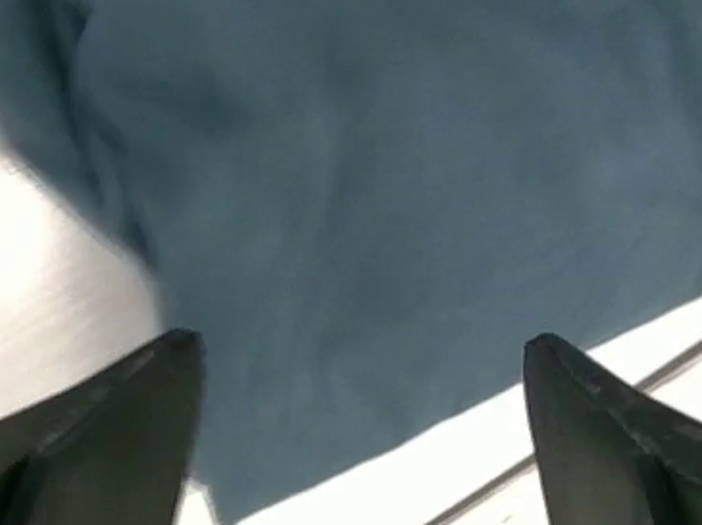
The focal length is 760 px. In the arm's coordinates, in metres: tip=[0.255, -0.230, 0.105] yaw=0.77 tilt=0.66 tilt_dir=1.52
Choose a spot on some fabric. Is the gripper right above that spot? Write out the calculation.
Fabric: at (408, 68)
Going straight down, the gripper lands at: (247, 223)
Offset right in the image ≈ 0.049 m
Offset up in the image ≈ 0.036 m
Image right, in the arm's axes = (cos(yaw), sin(yaw)) = (cos(0.77), sin(0.77)) = (0.718, 0.696)
Image up, in the arm's axes = (-sin(yaw), cos(yaw)) = (-0.696, 0.718)
Move = offset right * image right + offset up * image up = 0.049 * (0.718, 0.696) + 0.036 * (-0.696, 0.718) = (0.010, 0.060) m
New position = tip + move = (0.255, -0.230) + (0.010, 0.060) = (0.265, -0.170) m
Length of the move = sqrt(0.010^2 + 0.060^2) = 0.061 m
Lined up (within 0.02 m)? 0.061 >= 0.02, so no
